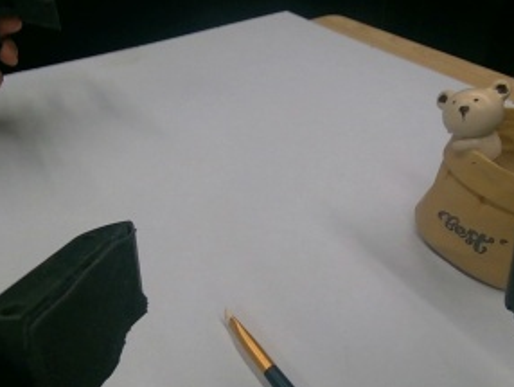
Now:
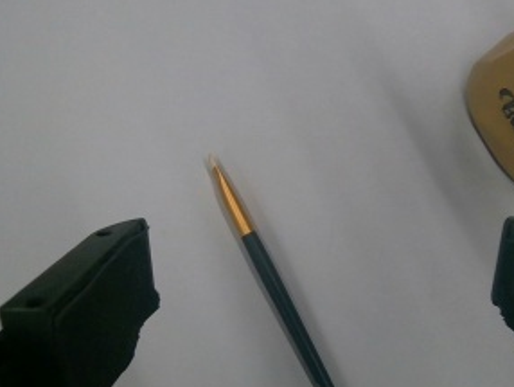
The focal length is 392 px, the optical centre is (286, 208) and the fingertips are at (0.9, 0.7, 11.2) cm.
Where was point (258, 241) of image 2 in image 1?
[279, 373]
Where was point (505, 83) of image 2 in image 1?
[439, 207]
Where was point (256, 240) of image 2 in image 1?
[277, 372]
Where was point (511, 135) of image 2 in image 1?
[461, 242]
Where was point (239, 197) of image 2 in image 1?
[255, 340]
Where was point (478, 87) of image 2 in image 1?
[423, 219]
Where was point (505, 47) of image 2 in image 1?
[428, 190]
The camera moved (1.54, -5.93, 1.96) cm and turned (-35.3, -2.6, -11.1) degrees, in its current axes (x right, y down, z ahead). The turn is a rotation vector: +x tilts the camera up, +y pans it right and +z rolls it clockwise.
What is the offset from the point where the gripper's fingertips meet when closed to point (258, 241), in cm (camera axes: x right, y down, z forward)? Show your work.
In image 1: (279, 373)
Lens distortion: small
Corrected for the turn = (279, 373) rotated by (35.3, 2.6, 11.1) degrees = (290, 120)
Shift in y = 120 − 241 = -121 px
Pixels from centre = 120 − 208 = -88 px
Depth = (focal length × move down − pixels from centre × move ahead) ÷ shift = (392 × (-5.93) − (-88) × 1.96) ÷ (-121) = (-2324.56 − (-172.48)) ÷ (-121) = -2152.08 ÷ (-121) = 17.8 cm
Right of the camera = (x − centre x) × depth ÷ focal length = (258 − 286) × 17.8 ÷ 392 = -1.3 cm
Down from the camera = (y − centre y) × depth ÷ focal length = (241 − 208) × 17.8 ÷ 392 = 1.5 cm
From the fingertips = (right, down, depth) − fingertips = (-1.3, 1.5, 17.8) − (0.9, 0.7, 11.2) = (-2.2, 0.8, 6.6) cm
Between the fingers? no
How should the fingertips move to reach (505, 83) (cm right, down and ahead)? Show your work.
In image 1: (439, 207)
Lens distortion: small
Corrected for the turn = (439, 207) rotated by (35.3, 2.6, 11.1) degrees = (517, -29)
Shift in y = -29 − 83 = -112 px
Pixels from centre = -29 − 208 = -237 px
Depth = (focal length × move down − pixels from centre × move ahead) ÷ shift = (392 × (-5.93) − (-237) × 1.96) ÷ (-112) = (-2324.56 − (-464.52)) ÷ (-112) = -1860.04 ÷ (-112) = 16.6 cm
Right of the camera = (x − centre x) × depth ÷ focal length = (505 − 286) × 16.6 ÷ 392 = 9.3 cm
Down from the camera = (y − centre y) × depth ÷ focal length = (83 − 208) × 16.6 ÷ 392 = -5.3 cm
From the fingertips = (right, down, depth) − fingertips = (9.3, -5.3, 16.6) − (0.9, 0.7, 11.2) = (8.4, -6.0, 5.4) cm
Between the fingers? no
